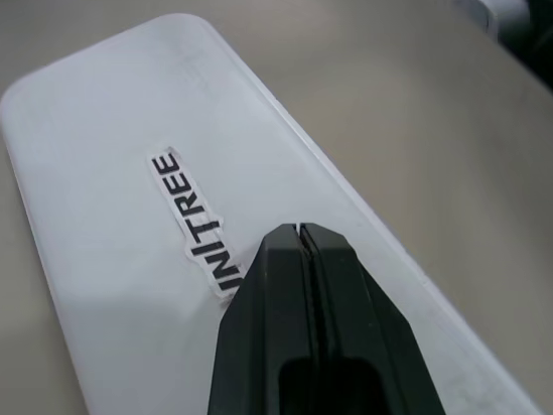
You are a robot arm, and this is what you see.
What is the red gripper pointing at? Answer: The gripper is black, not red, and it points toward the white surface near the sticker.
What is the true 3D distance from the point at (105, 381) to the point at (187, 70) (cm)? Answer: Approximately 10.3 cm
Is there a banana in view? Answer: No, there isn't.
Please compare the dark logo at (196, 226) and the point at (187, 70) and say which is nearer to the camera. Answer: The dark logo at (196, 226)
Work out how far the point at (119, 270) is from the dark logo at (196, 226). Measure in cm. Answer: Approximately 2.4 cm
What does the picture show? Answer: A black gripper is over a smooth white surface with rounded corners and a sticker with black lettering, against a blurry beige background.
